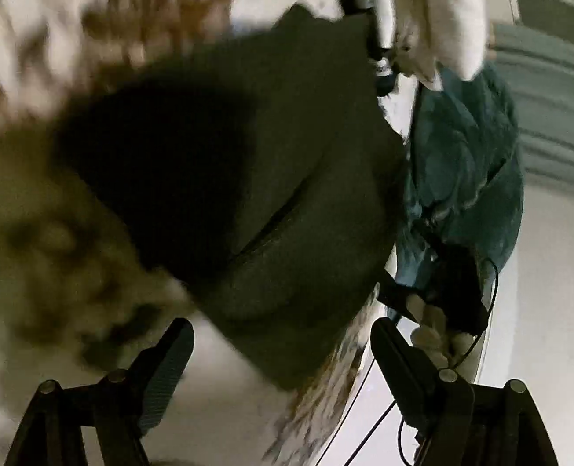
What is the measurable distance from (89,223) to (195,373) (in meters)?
0.101

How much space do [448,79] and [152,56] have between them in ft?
2.183

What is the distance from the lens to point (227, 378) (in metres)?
0.155

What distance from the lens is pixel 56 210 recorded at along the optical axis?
2.53 inches

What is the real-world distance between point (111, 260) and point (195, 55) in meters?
0.093

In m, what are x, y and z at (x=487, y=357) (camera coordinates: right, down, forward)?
(0.666, 0.402, 0.633)

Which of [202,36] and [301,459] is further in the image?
[301,459]

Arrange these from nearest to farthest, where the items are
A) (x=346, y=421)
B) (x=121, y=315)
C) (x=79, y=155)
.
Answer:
(x=79, y=155) → (x=121, y=315) → (x=346, y=421)

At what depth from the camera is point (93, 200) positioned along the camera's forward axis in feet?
0.250

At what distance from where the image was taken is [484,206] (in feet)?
2.048

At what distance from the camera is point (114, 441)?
1.61 inches

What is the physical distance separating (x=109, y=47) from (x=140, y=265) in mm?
87

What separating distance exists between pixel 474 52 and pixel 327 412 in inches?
23.02

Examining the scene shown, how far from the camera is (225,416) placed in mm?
160

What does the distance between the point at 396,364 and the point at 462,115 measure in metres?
0.628

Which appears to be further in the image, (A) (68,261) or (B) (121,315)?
(B) (121,315)

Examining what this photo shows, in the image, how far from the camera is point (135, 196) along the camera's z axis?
9.0cm

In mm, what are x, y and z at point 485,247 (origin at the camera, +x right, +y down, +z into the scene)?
(590, 38, 638)

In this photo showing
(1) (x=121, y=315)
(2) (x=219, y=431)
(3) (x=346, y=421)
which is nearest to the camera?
(1) (x=121, y=315)

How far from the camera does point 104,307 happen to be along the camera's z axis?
84 mm

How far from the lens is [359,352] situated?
18.00 inches

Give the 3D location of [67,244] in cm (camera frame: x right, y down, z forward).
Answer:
(-7.5, 0.3, 7.0)

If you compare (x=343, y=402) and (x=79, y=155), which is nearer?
(x=79, y=155)
